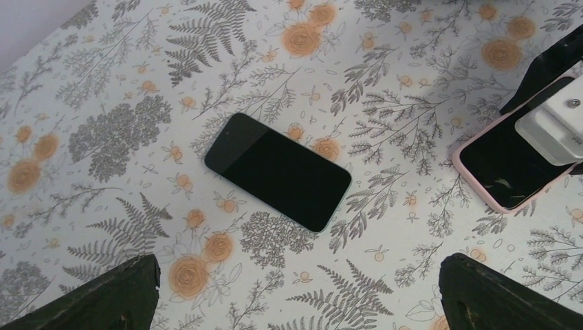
I'm curious how wide the black phone located at (298, 182) is. No need to be exact. Answer: A grasp on the black phone located at (298, 182) requires a jaw opening of about 7 centimetres.
I'm wondering how far the pink phone case located at (458, 165) is from the black phone located at (298, 182). No need to be exact. Answer: Between the black phone located at (298, 182) and the pink phone case located at (458, 165), the distance is 16 centimetres.
Find the depth of the pink phone case. No need to be exact. Answer: In camera coordinates, the pink phone case has a depth of 29 centimetres.
What's the end-to-end length of the black phone located at (298, 182)? No need to be exact. Answer: Physically, the black phone located at (298, 182) is about 15 centimetres in length.
